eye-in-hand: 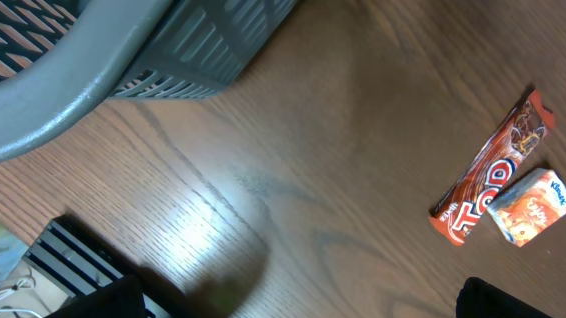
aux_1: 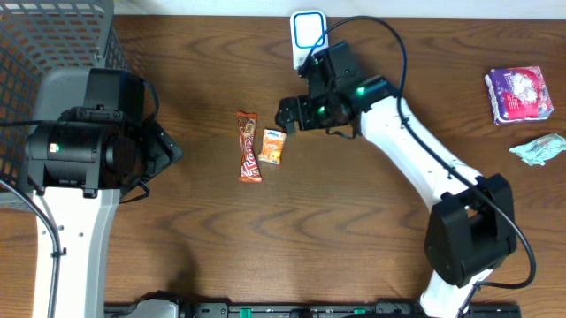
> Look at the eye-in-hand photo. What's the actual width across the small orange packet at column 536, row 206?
About 5.3 cm.
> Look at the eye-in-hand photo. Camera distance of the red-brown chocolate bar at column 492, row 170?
About 34.2 cm.
